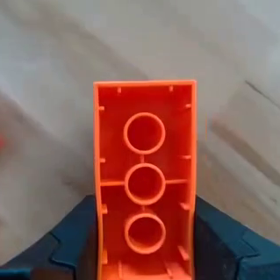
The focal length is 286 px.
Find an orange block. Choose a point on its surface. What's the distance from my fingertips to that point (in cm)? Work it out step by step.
Where the fingertips would meet: at (140, 207), depth ≈ 10.9 cm
Orange block: at (144, 179), depth ≈ 9.4 cm
Forward = object depth - fingertip depth = 9.4 - 10.9 = -1.5 cm
Right of the fingertips ≈ 0.0 cm
Down from the fingertips ≈ -1.2 cm
Distance = √(forward² + right² + down²) = √((-1.5)² + 0.0² + (-1.2)²) = 1.9 cm
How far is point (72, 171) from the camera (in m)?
0.127
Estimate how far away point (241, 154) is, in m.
0.121
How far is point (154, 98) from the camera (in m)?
0.094
